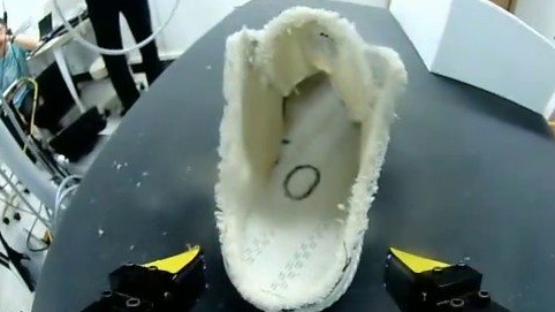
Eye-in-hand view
> depth from camera for the fleece-lined shoe
Roughly is fine. Tell me briefly.
7 inches.
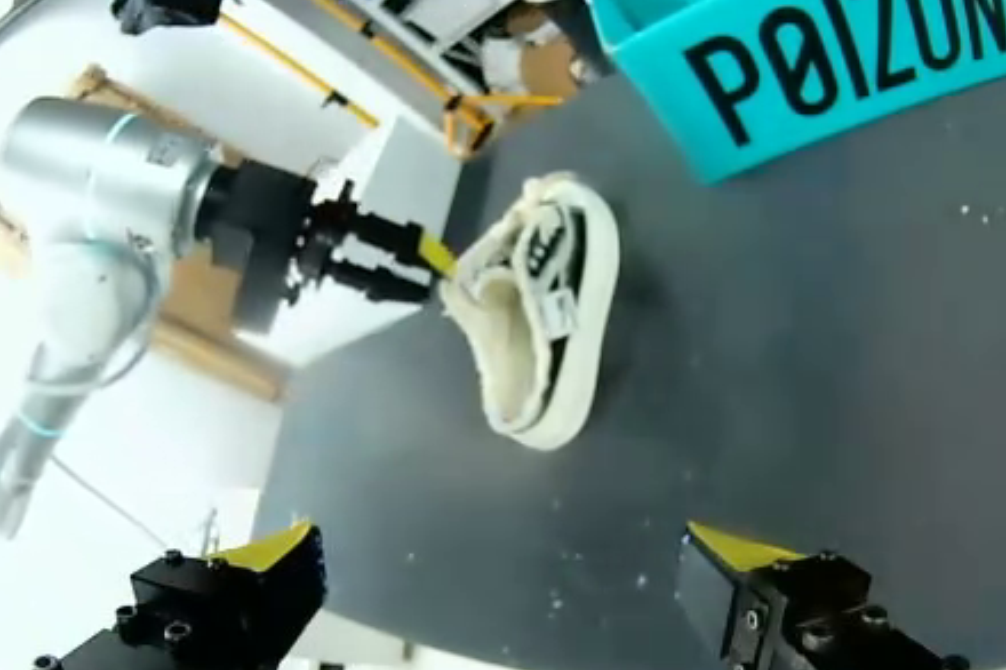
> depth from camera for the shoe
Roughly is fine. Tell me briefly.
14 inches.
